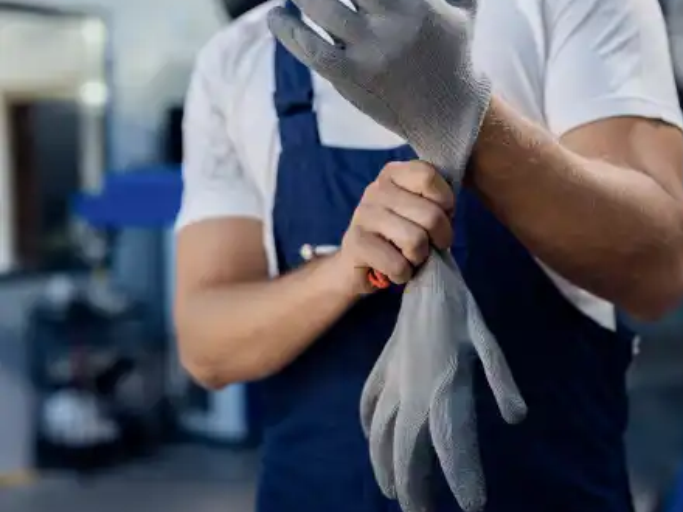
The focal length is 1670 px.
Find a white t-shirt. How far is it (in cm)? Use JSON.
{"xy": [522, 44], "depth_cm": 151.7}
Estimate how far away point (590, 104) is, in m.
1.472
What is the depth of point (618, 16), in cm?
149.2
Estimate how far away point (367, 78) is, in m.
1.230
